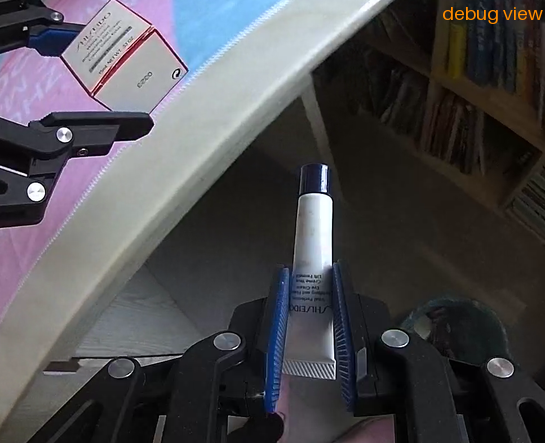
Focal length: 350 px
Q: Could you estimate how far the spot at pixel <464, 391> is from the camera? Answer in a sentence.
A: Measured from the camera, the spot at pixel <464, 391> is 2.4 inches away.
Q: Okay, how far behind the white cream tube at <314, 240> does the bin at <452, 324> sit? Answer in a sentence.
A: How much farther the bin at <452, 324> is than the white cream tube at <314, 240> from the camera: 23.4 inches.
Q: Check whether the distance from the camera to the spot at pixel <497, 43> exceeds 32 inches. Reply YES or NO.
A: NO.
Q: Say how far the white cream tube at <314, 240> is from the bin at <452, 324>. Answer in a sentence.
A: Taking depth into account, the white cream tube at <314, 240> and the bin at <452, 324> are 29.9 inches apart.
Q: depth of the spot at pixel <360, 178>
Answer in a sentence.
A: Along the camera's viewing axis, the spot at pixel <360, 178> is 38.8 inches out.
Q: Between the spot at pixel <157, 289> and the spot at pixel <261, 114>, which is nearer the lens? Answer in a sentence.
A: Measured from the camera, the closer of the spot at pixel <261, 114> and the spot at pixel <157, 289> is the spot at pixel <261, 114>.
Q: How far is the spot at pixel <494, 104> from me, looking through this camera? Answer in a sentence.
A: The distance between the lens and the spot at pixel <494, 104> is 22.0 inches.
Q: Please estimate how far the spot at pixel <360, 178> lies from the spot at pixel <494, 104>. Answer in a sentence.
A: distance from the spot at pixel <360, 178> to the spot at pixel <494, 104> is roughly 18.8 inches
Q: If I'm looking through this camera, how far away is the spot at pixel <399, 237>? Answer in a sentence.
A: Relative to the camera, the spot at pixel <399, 237> sits at a depth of 35.9 inches.
